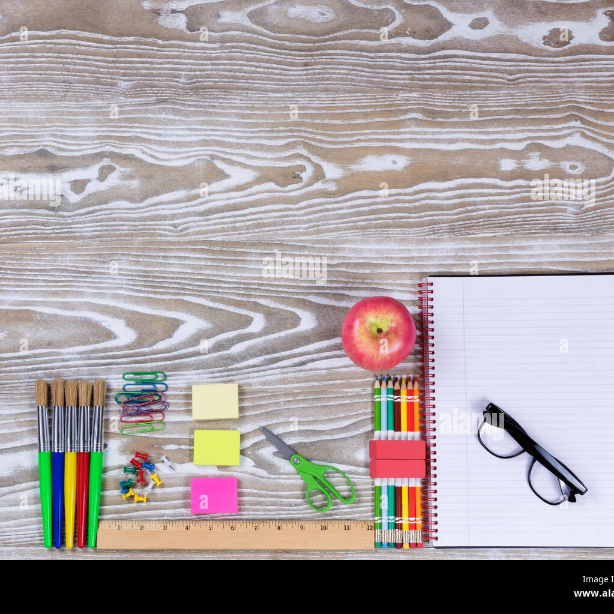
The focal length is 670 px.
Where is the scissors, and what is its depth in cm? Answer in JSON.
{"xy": [311, 473], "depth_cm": 74.8}
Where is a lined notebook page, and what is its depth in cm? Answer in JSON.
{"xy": [542, 394], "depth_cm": 75.0}
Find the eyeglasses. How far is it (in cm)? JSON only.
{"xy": [536, 458], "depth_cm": 72.9}
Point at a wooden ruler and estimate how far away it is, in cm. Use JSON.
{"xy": [234, 533], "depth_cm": 74.7}
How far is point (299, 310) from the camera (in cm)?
76.3
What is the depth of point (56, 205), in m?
0.77
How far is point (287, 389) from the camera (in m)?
0.76
